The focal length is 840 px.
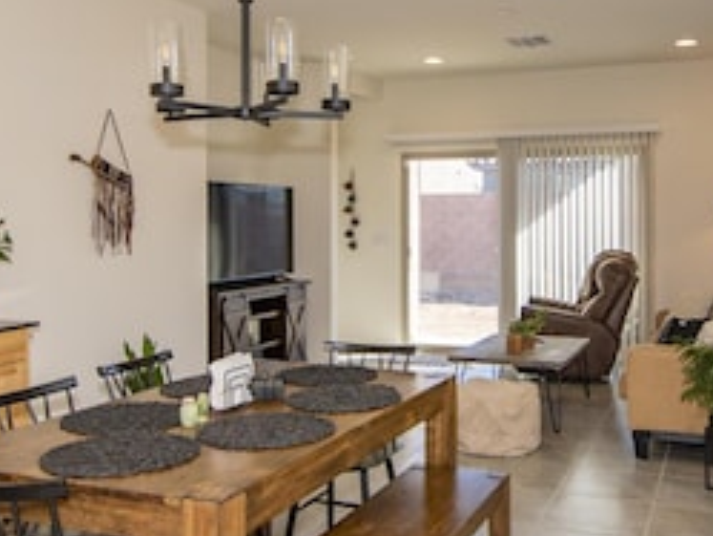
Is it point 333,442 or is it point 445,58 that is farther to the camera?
point 445,58

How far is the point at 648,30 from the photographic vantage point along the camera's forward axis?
5.99 meters

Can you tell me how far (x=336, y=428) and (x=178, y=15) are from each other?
378cm

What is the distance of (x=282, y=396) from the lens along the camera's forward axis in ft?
9.20

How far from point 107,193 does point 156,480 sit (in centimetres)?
311

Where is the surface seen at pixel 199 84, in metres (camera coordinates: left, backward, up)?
(1.00, -5.40, 1.20)

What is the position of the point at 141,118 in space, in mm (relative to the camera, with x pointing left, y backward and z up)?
(1261, -5053, 904)

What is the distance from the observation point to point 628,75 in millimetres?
7401

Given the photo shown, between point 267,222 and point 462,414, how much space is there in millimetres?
2810

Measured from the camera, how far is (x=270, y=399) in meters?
2.80

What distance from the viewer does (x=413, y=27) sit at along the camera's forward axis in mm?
5958

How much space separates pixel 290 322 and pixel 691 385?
3808 mm

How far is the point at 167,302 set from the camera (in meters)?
5.33

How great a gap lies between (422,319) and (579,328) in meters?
2.45

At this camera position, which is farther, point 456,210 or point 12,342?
point 456,210

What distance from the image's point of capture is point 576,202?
7711mm

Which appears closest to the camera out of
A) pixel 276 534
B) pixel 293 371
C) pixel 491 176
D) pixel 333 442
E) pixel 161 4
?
pixel 333 442

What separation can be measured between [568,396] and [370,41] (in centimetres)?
315

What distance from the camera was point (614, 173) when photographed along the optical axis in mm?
7552

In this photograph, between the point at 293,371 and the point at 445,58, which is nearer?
the point at 293,371

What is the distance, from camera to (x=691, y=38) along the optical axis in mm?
6252

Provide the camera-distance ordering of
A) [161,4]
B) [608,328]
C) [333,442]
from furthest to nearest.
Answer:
[608,328] → [161,4] → [333,442]

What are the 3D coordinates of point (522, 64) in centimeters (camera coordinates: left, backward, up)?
(-154, -745, 188)
